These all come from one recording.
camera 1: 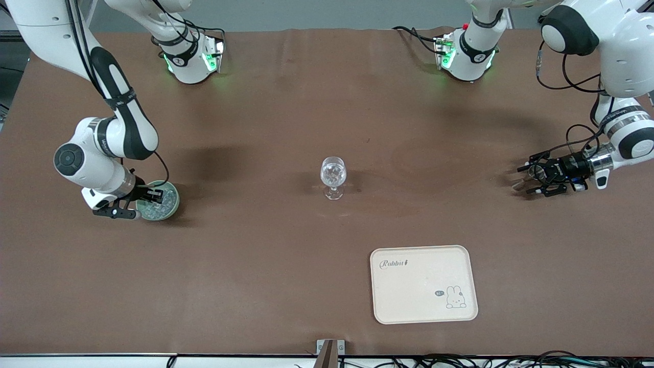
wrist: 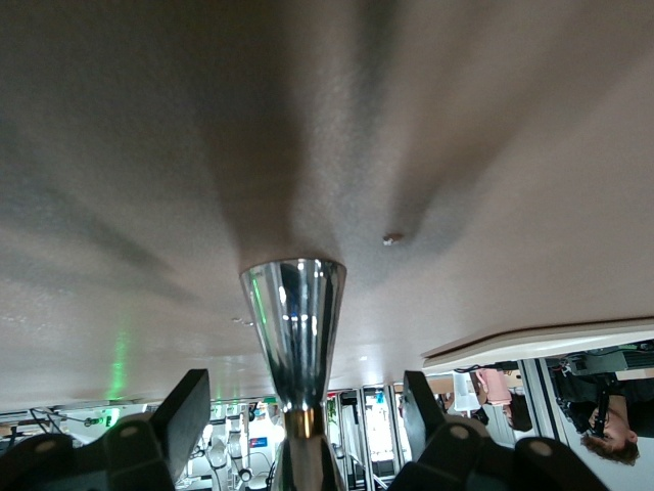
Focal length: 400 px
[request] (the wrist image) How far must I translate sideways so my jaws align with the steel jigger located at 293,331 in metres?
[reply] left: 0.002
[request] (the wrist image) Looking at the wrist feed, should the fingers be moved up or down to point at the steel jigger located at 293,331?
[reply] up
